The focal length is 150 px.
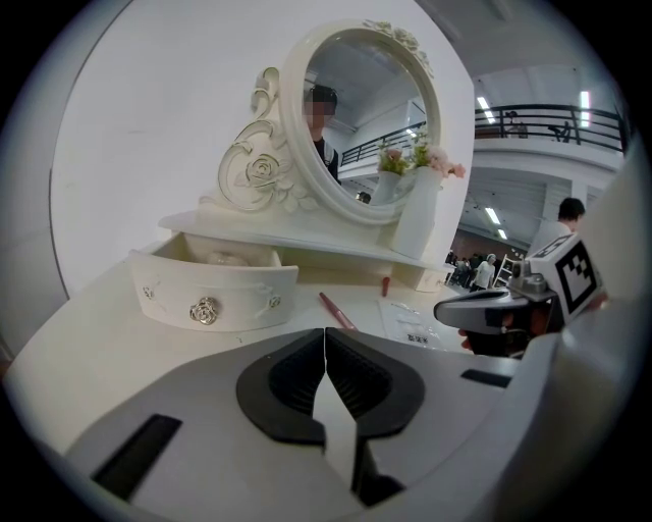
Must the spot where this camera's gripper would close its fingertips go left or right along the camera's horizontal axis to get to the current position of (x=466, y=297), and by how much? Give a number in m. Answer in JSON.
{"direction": "right", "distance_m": 0.157}

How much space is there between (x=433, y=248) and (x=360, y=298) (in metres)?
0.485

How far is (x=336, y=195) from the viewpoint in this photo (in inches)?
12.65

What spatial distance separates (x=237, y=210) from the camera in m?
0.269

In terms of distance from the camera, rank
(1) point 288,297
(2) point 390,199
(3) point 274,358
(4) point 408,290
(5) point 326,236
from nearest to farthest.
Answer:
(3) point 274,358 < (1) point 288,297 < (5) point 326,236 < (4) point 408,290 < (2) point 390,199

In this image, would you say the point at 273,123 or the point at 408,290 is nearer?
the point at 273,123

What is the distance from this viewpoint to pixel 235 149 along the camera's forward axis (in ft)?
0.741

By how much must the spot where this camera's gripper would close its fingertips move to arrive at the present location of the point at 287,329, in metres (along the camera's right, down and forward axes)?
(-0.053, 0.031, 0.060)

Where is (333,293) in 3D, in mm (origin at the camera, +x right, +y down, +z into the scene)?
(15, 64, 282)

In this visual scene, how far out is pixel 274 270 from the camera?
0.473ft

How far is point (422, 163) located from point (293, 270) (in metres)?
0.413

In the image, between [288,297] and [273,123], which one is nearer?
[288,297]

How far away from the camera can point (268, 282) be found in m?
0.145

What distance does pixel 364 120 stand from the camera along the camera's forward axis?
144.06 inches

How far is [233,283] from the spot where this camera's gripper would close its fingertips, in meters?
0.096

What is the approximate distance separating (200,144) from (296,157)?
197mm

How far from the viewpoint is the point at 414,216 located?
350mm

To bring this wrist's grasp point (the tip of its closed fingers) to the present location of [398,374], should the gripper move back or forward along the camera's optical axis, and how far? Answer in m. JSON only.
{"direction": "back", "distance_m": 0.060}

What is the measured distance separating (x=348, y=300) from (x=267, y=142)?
1.119 ft

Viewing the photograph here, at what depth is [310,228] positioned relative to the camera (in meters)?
0.341

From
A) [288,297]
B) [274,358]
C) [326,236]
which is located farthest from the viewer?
[326,236]

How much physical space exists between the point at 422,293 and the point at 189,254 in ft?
1.771

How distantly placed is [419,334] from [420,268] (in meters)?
0.240

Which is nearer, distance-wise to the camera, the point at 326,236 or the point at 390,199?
the point at 326,236

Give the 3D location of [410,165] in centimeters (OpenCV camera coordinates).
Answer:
(25.7, -28.4, 38.9)

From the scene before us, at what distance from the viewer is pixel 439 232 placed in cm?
54.8

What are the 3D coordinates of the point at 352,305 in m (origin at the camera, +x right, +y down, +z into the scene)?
(0.048, 0.081, 0.260)
